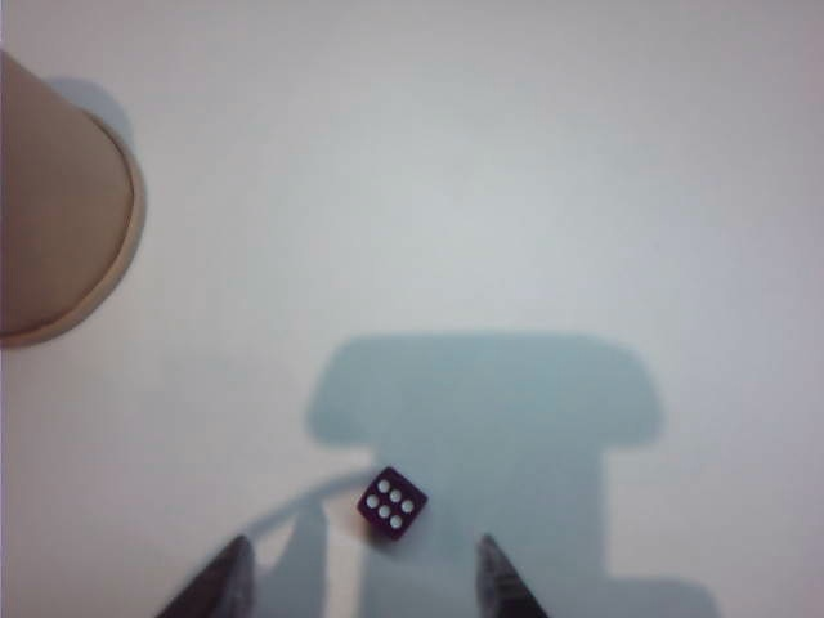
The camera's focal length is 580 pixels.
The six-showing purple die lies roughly three centimetres from the fingertips.
